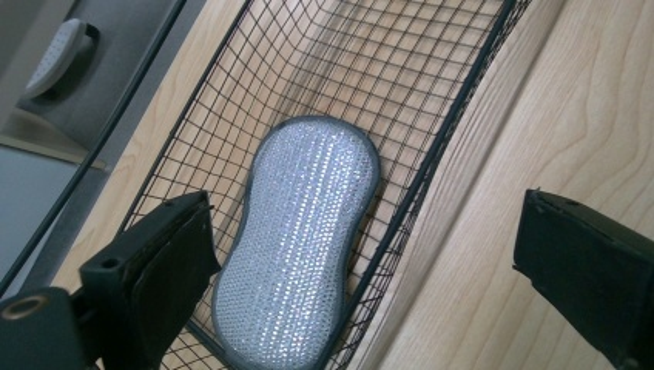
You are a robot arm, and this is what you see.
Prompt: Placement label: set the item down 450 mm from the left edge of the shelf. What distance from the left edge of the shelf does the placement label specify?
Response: 450 mm

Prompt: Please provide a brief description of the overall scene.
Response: A silver, hourglass-shaped scrubbing sponge with a dark edge lies in a black wire basket on a light wood-grain surface. Two black gripper fingers enter the view from the left and right. A grey area with a pale, rounded object is visible in the upper left.

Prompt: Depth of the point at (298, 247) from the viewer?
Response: 0.219 m

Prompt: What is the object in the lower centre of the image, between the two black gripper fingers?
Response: A silver scrubbing sponge

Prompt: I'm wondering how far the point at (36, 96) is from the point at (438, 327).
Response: 1.905 m

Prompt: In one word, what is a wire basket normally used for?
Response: Storage

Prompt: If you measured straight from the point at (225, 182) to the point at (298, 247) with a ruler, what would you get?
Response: 0.099 m

